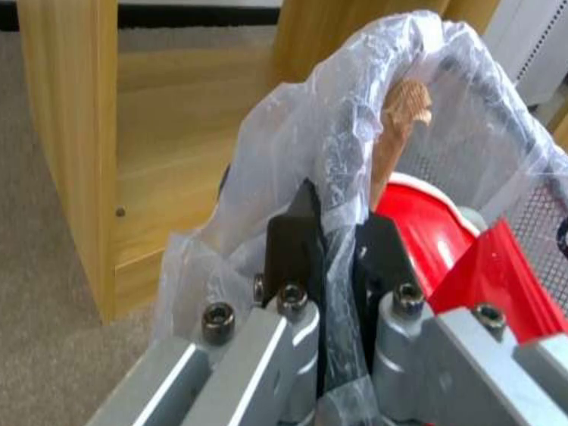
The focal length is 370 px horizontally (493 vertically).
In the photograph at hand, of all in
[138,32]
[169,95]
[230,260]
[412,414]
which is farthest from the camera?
[138,32]

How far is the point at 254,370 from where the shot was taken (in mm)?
74

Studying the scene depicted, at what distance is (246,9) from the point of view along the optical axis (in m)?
1.161

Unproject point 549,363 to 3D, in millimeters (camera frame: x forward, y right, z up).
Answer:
(70, 52, -22)

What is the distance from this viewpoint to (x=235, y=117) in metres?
0.795

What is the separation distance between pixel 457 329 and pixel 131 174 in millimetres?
618

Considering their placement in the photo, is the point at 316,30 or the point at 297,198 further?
the point at 316,30

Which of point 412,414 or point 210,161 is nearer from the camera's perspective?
point 412,414

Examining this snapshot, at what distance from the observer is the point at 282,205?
14.6 cm

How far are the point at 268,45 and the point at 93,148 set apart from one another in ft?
2.265

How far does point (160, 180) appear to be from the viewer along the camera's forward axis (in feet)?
2.070

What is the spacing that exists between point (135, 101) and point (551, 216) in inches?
27.13

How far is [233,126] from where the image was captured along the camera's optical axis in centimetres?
77.8

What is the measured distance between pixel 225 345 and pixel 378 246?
4.9cm

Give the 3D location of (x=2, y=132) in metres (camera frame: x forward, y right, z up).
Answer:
(0.655, -0.498, 0.107)

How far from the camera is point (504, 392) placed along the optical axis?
0.063m

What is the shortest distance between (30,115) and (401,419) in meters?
0.796

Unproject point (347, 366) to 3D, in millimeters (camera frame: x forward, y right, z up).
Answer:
(101, 18, -32)

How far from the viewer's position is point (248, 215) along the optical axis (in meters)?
0.155

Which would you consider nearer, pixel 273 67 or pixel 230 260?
pixel 230 260

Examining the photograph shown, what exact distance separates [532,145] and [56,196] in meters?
0.665

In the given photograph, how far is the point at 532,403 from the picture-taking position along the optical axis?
0.061 meters

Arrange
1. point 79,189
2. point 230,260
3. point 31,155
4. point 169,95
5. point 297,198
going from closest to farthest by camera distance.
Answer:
point 297,198 → point 230,260 → point 79,189 → point 31,155 → point 169,95
